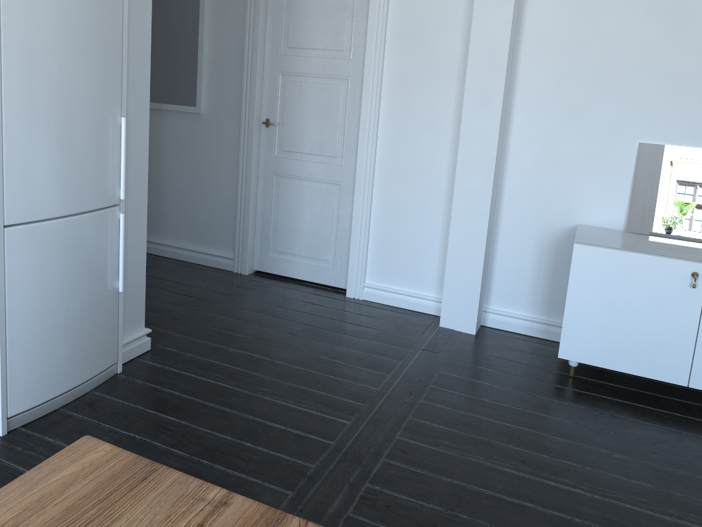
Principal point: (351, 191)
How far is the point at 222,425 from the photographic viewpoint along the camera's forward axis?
98.3 inches

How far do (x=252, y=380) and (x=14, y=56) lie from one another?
1729mm

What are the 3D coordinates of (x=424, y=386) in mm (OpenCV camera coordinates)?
(361, 955, 2958)

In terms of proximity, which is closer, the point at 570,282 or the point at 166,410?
the point at 166,410

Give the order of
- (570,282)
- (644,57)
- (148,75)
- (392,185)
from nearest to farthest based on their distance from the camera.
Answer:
1. (148,75)
2. (570,282)
3. (644,57)
4. (392,185)

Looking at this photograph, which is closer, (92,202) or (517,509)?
(517,509)

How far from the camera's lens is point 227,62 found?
4.33m

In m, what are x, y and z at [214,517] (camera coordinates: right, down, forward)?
(-0.22, 0.52, 0.96)

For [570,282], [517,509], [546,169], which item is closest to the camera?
[517,509]

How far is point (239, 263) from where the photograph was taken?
447 cm

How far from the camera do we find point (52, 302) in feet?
7.91

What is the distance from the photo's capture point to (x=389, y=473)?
226 centimetres

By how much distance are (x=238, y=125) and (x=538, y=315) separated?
2.41 m

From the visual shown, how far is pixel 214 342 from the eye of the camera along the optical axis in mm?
3273

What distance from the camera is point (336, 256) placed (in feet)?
13.9

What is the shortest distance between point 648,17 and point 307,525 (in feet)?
10.6

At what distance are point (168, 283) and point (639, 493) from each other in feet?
9.95

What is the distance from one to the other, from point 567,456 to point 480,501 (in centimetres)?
53

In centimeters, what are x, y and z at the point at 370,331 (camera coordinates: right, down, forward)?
(12, 83, 360)

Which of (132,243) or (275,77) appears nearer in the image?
(132,243)

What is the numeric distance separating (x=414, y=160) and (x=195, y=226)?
5.96 feet

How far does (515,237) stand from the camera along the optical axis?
369cm

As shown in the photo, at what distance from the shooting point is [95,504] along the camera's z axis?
968 millimetres
